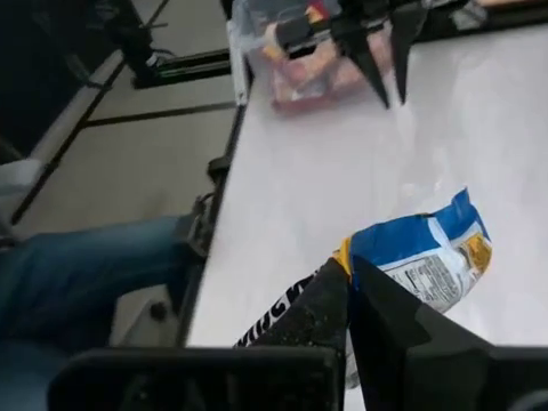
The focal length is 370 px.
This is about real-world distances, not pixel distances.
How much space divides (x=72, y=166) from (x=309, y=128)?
6.771 ft

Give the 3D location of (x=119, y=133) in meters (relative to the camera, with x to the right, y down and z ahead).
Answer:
(-0.945, -0.446, 2.364)

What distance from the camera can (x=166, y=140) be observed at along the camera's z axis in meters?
2.163

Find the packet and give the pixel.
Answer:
[425,262]

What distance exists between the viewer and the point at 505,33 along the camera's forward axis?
634 mm

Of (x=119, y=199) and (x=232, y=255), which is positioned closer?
(x=232, y=255)

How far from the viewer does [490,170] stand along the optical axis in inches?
18.09

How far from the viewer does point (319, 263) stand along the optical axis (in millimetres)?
448

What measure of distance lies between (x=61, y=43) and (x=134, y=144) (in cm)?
102.3

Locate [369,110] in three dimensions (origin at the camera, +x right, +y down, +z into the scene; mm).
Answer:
(159, -158, 604)

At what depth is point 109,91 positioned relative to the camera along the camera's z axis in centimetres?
276.2

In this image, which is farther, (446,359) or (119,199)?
(119,199)

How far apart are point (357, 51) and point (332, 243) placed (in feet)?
0.752

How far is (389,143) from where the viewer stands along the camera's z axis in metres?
0.543

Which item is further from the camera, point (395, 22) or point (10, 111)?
point (10, 111)

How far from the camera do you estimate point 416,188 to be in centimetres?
47.6

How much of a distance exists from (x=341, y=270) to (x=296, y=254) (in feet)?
1.232

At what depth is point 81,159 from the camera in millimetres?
2286
